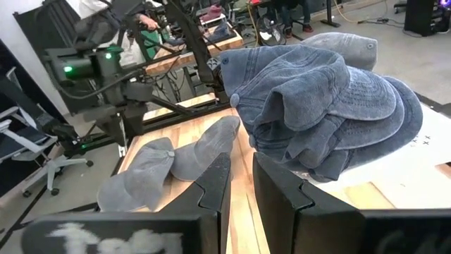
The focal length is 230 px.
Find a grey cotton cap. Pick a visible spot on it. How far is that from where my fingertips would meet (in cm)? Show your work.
Where the fingertips would meet: at (246, 163), depth ≈ 10.9 cm
Grey cotton cap: at (196, 154), depth ≈ 57.2 cm
Ahead = object depth − fingertip depth = 57.2 − 10.9 = 46.3 cm
Right of the fingertips ≈ -8.1 cm
Down from the fingertips ≈ 5.8 cm
Total distance = √(ahead² + right² + down²) = √(46.3² + (-8.1)² + 5.8²) = 47.4 cm
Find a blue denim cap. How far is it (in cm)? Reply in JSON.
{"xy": [292, 84], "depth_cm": 19.7}
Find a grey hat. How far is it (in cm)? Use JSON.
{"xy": [130, 191], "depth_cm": 56.0}
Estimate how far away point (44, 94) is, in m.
2.586
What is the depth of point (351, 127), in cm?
24.5
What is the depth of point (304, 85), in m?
0.196
